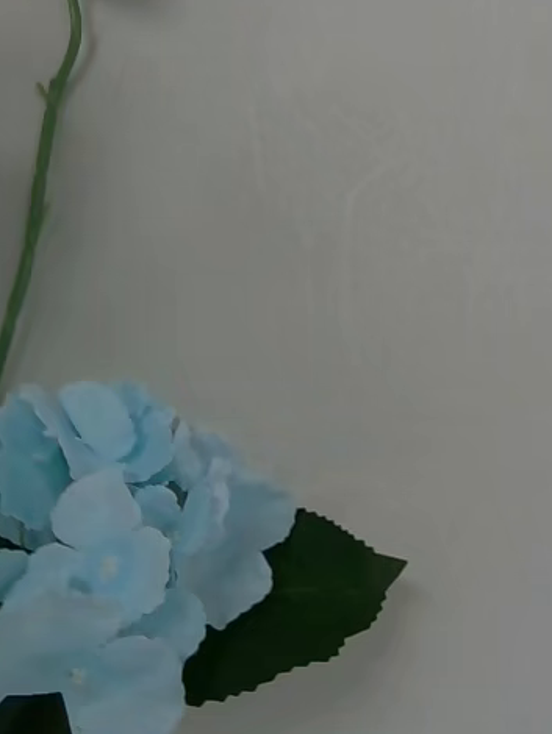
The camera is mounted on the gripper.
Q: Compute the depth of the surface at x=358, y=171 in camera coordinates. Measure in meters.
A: 0.247
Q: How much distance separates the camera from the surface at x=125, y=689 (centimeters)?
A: 16.7
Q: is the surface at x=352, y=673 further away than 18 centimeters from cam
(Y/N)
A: Y
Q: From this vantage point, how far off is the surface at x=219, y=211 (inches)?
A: 10.3
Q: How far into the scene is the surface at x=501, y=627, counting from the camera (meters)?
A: 0.221
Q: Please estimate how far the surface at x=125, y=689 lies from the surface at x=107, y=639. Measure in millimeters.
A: 15
